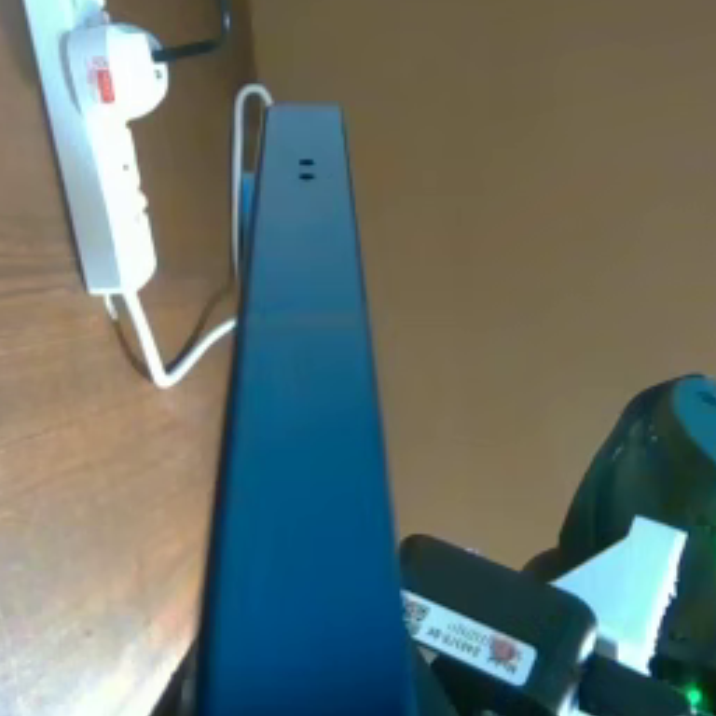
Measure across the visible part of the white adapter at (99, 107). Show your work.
Actual size ≈ 6.6 cm
Opposite edges: (48, 119), (162, 93)
Size in the image = √((162 - 48)² + (119 - 93)²) = 117 px
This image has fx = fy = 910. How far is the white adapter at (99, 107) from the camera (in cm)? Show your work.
Distance from the camera = focal length × actual size / size in the image = 910 × 6.6 / 117 = 51.3 cm
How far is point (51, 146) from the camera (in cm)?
50.9
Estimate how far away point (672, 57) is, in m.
0.854
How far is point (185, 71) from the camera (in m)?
0.740
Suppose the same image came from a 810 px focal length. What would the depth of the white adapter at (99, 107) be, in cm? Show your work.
Distance from the camera = focal length × actual size / size in the image = 810 × 6.6 / 117 = 45.7 cm
